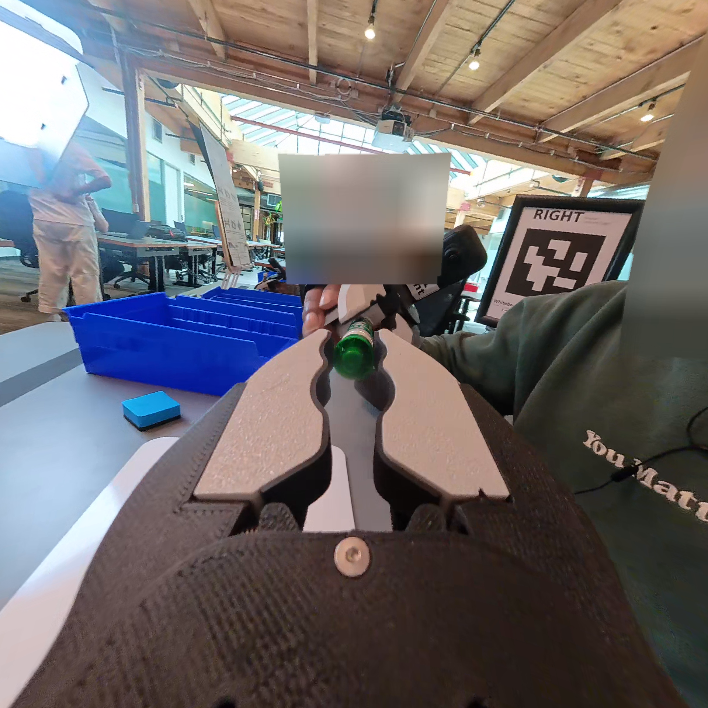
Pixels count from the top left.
(1) Pick the farther one: the spot at (522, 57) or the spot at (263, 284).
A: the spot at (263, 284)
B: the spot at (522, 57)
Solution: B: the spot at (522, 57)
(2) What's the range from the camera to the spot at (541, 73)?
A: 37.0 feet
B: 20.7 feet
C: 11.5 feet
D: 66.2 feet
Solution: C: 11.5 feet
(3) whether the spot at (197, 562) is farther from the viewer than the spot at (187, 315)
A: No
B: Yes
Solution: A: No
(4) Determine the distance from the spot at (522, 57) to the spot at (263, 284).
A: 153.7 feet
B: 14.4 feet
C: 31.8 feet
D: 69.9 feet
Solution: B: 14.4 feet
